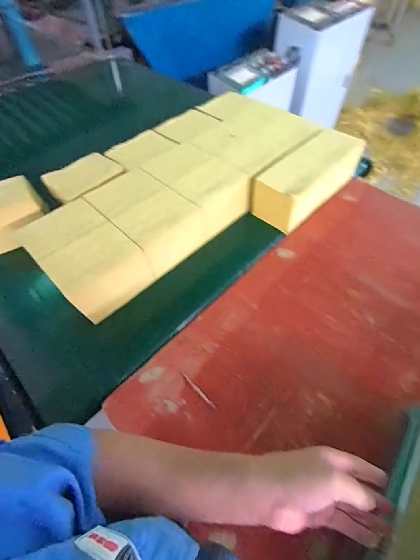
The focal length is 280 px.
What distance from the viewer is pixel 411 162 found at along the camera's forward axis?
2.039 metres

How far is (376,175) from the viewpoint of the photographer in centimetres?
223.3

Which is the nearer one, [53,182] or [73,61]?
[53,182]

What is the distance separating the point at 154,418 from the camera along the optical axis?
46.9 cm

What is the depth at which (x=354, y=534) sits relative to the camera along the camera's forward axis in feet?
0.926

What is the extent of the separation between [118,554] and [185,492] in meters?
0.089

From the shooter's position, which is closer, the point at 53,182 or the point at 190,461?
the point at 190,461

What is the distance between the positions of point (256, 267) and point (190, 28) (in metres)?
1.999

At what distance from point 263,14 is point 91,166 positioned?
218.4 centimetres

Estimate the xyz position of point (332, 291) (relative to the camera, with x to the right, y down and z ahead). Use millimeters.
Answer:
(268, 25, 605)

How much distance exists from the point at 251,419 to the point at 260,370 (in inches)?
3.33

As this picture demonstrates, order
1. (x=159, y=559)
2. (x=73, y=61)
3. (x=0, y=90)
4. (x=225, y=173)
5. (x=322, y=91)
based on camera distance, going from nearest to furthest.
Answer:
(x=159, y=559)
(x=225, y=173)
(x=0, y=90)
(x=73, y=61)
(x=322, y=91)

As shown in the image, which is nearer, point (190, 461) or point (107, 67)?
point (190, 461)

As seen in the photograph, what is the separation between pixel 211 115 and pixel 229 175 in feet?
1.025

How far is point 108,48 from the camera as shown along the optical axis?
5.039ft

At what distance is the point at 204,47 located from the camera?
76.28 inches

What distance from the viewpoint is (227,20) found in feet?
6.246

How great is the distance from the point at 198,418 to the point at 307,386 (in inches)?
8.00

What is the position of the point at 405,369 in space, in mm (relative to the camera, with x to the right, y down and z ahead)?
(359, 165, 510)

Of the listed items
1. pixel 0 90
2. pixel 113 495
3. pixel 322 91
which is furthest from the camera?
pixel 322 91

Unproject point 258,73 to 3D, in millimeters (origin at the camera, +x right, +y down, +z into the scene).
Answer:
(279, -1196, 1609)

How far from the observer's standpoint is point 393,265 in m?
0.647

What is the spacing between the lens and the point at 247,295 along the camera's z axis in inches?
23.67
